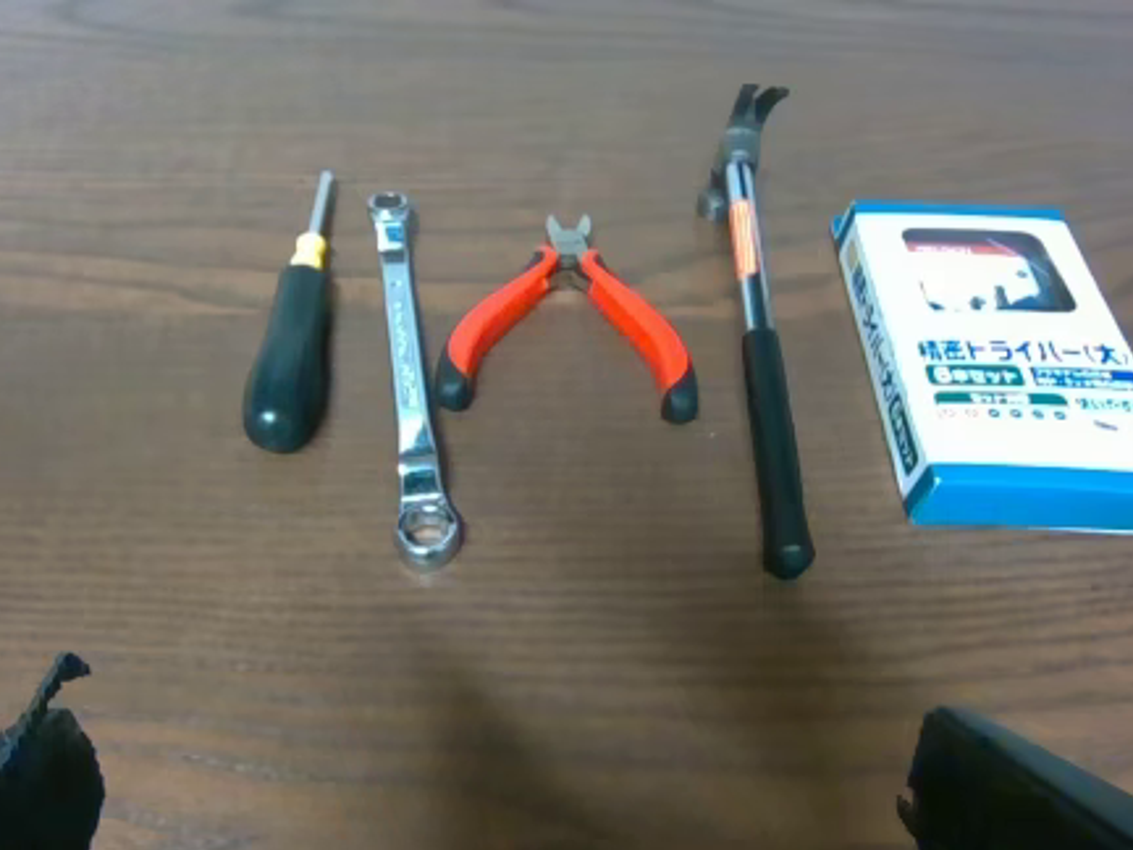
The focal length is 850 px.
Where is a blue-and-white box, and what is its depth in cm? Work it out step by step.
Pixel: (1024, 421)
Edge pixels: (876, 403), (1122, 339)
Size in the image = sqrt((1122 - 876)**2 + (403 - 339)**2) = 254 px
Real size ~ 7.8 cm
Depth = focal length * real size / size in the image = 850 * 7.8 / 254 = 26.1 cm
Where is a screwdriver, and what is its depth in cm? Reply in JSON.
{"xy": [284, 402], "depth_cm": 26.0}
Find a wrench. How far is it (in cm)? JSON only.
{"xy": [431, 526], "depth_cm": 24.8}
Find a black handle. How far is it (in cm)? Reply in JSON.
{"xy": [785, 539], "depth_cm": 23.9}
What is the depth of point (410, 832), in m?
0.201
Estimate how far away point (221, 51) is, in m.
0.430
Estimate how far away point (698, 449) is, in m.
0.271
